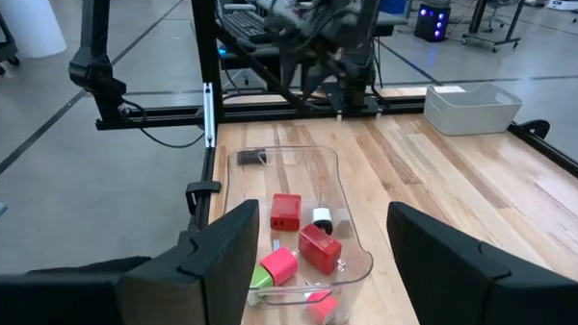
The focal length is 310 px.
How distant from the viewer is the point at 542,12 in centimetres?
610.3

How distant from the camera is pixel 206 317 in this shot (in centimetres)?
6.2

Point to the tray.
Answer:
(344, 209)

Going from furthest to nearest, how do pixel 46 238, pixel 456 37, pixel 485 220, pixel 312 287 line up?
pixel 456 37 > pixel 46 238 > pixel 485 220 > pixel 312 287

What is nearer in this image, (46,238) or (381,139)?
(381,139)

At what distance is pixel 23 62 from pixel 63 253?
366.0 centimetres

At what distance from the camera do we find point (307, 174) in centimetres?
62.5

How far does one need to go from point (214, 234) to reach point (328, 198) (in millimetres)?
500

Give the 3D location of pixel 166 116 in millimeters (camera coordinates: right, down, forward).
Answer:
(-311, -116, 793)

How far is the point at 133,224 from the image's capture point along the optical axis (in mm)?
1703

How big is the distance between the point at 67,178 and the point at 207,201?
1965 millimetres

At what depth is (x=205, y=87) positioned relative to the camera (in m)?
0.729

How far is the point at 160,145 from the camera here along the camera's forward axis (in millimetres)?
2350

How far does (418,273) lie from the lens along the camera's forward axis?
84 mm

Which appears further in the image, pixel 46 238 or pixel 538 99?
pixel 538 99

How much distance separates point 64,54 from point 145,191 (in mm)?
3455

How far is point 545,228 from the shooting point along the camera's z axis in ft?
1.664

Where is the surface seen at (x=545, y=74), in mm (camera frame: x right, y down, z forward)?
(3182, -1092, 3772)
